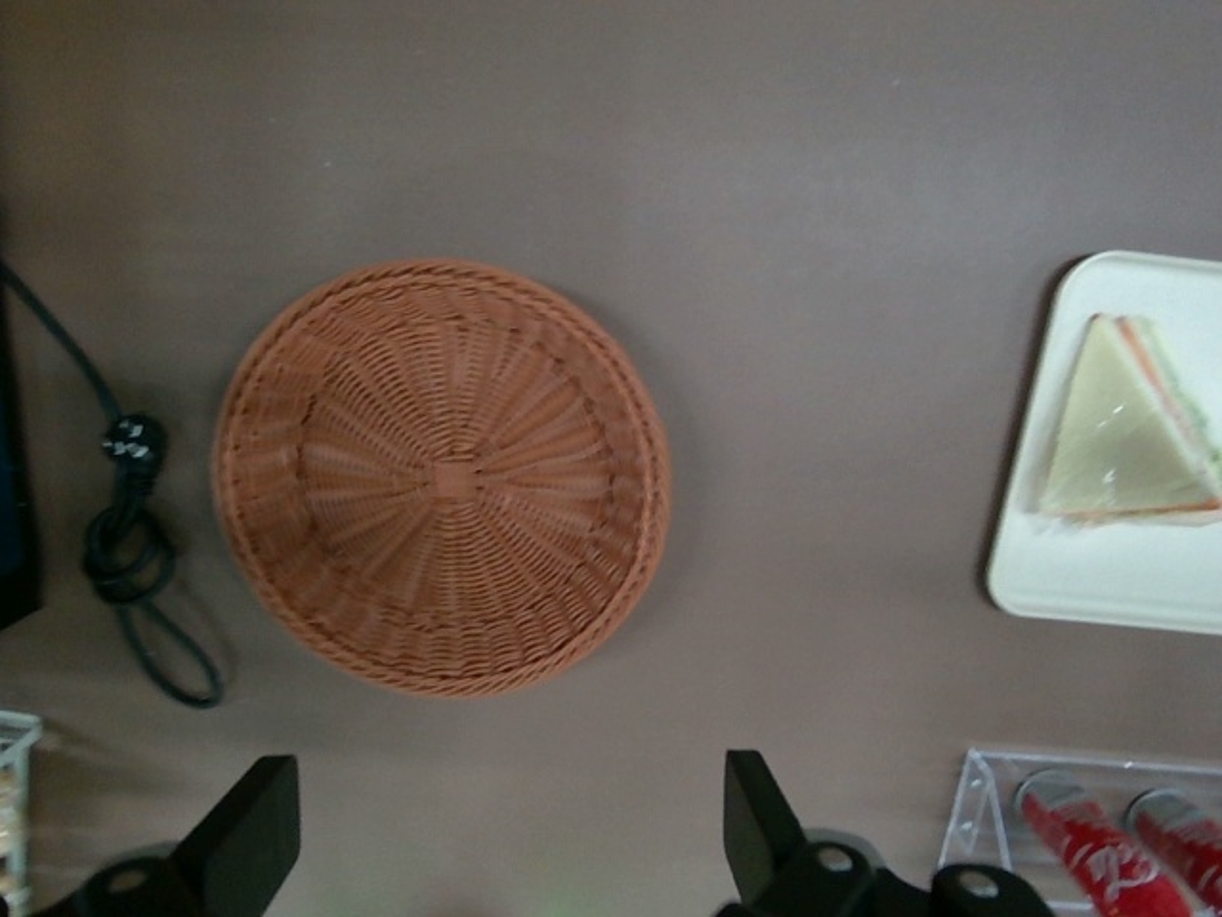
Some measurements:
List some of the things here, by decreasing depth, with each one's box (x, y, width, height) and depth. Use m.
clear plastic bin: [939, 749, 283, 166], 0.610 m
white rectangular tray: [987, 252, 235, 382], 0.558 m
black power cord: [0, 262, 223, 447], 0.537 m
wrapped sandwich: [1039, 315, 183, 210], 0.533 m
red soda can: [1014, 770, 177, 147], 0.528 m
round wicker basket: [214, 260, 456, 435], 0.521 m
black electronic device: [0, 308, 40, 321], 0.518 m

